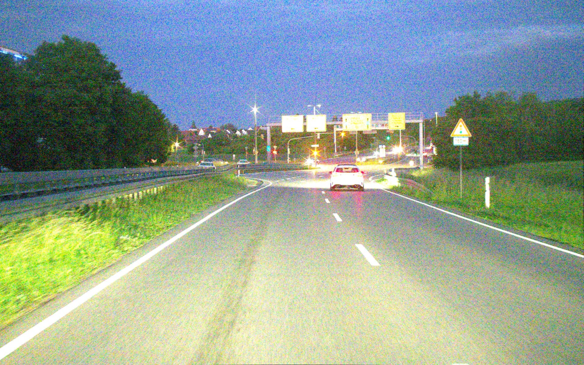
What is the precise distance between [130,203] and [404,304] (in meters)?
19.9

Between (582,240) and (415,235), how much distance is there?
136 inches

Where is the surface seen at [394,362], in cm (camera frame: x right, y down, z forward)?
(81, 141, 809)

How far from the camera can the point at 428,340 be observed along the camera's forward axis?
29.5ft

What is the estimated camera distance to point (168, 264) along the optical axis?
51.1 ft

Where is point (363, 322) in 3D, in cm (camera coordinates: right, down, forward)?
(71, 139, 1011)

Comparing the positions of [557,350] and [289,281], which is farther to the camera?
[289,281]

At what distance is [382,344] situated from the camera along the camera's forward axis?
8842mm

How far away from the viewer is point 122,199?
29.3 m

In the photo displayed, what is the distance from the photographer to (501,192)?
129 ft

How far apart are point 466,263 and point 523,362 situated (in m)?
7.83

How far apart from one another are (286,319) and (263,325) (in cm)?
40

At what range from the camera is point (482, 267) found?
15.4 meters

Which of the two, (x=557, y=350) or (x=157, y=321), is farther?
(x=157, y=321)

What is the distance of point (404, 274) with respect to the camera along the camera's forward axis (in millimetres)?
14427

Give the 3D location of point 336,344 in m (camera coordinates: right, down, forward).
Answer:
(0.40, 1.39, 8.78)

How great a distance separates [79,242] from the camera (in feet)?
48.9

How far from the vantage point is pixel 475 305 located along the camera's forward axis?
11327mm

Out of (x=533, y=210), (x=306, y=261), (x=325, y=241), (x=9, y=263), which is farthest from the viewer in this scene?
(x=533, y=210)

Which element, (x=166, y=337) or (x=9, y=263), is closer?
(x=166, y=337)

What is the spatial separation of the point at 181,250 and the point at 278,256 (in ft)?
6.48

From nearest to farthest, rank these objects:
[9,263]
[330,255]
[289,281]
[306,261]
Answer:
1. [9,263]
2. [289,281]
3. [306,261]
4. [330,255]

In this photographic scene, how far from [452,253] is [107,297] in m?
7.85
